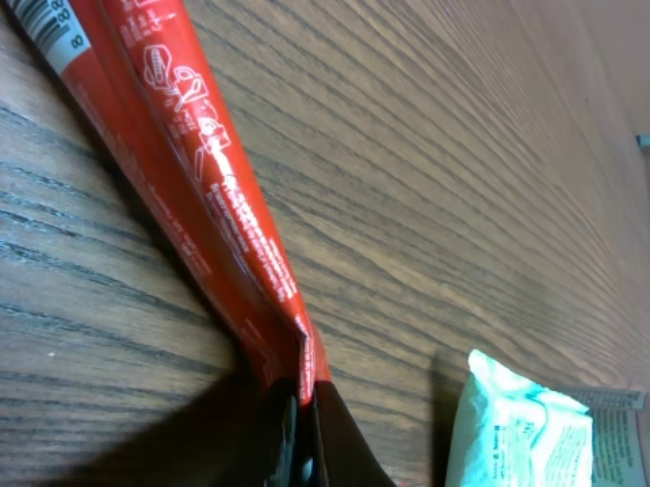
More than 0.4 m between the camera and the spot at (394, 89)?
no
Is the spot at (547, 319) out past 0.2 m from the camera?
yes
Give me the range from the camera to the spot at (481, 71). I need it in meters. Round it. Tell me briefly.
It's about 0.24 m away.
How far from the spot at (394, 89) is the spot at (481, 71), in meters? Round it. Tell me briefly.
About 0.10 m.
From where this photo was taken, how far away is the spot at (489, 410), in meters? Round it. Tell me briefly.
The depth is 0.15 m.
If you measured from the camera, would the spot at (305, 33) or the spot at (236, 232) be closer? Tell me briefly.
That would be the spot at (236, 232).
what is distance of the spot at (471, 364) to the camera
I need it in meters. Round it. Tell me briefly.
0.15 m, roughly.
